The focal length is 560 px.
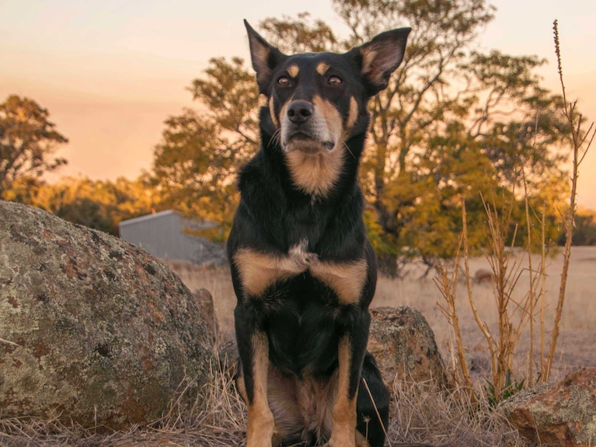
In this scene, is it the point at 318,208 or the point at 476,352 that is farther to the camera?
the point at 476,352

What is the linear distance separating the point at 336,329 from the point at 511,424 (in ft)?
4.49

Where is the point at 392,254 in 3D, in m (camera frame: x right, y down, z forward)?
(2.97, 0.97, 17.46)

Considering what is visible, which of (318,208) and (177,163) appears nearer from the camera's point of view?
(318,208)

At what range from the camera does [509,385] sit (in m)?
4.37

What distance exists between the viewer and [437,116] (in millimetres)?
17599

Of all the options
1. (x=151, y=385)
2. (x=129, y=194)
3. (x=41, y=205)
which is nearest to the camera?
(x=151, y=385)

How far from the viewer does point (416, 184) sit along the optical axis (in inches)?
616

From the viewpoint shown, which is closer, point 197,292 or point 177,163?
point 197,292

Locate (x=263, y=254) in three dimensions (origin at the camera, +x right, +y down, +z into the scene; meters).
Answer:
(-0.19, 0.17, 3.05)

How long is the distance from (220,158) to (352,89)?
46.3ft

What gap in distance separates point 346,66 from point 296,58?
0.32 metres

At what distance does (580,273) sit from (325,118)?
81.3 feet

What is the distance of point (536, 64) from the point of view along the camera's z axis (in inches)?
703

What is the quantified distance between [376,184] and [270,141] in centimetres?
1451

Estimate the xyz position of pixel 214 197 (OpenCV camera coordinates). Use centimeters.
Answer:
(-258, -82, 1738)

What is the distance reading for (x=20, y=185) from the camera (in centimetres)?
3464

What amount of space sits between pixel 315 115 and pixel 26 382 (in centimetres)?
228

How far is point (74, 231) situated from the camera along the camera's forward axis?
3857 mm

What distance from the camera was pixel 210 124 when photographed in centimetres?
1735

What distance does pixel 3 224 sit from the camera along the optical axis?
3531 mm

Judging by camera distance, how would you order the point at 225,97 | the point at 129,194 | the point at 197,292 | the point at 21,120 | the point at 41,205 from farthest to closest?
the point at 129,194
the point at 21,120
the point at 41,205
the point at 225,97
the point at 197,292

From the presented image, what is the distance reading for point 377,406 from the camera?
3349 mm
